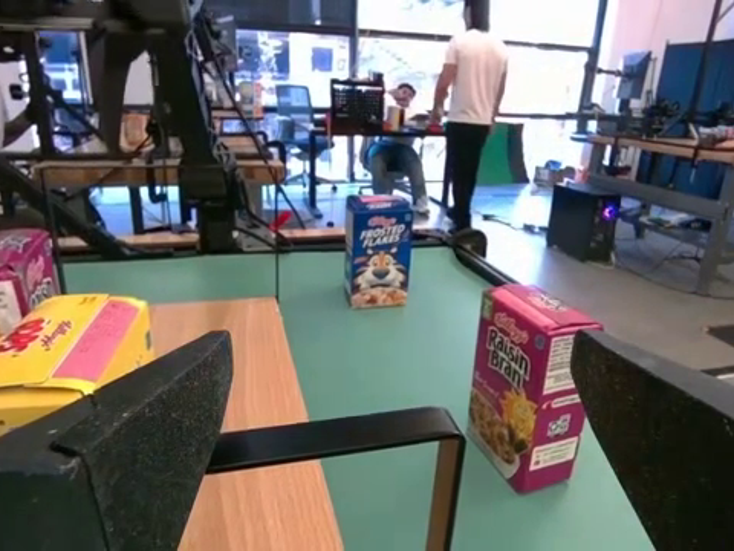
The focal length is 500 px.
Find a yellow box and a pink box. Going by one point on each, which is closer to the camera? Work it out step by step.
Yellow box: at (80, 343), depth ≈ 15.5 cm
Pink box: at (525, 404), depth ≈ 31.7 cm
Compare the depths: 15.5 < 31.7
Closer: yellow box
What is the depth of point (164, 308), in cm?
46.8
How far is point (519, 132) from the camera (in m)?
5.147
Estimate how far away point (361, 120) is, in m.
4.025
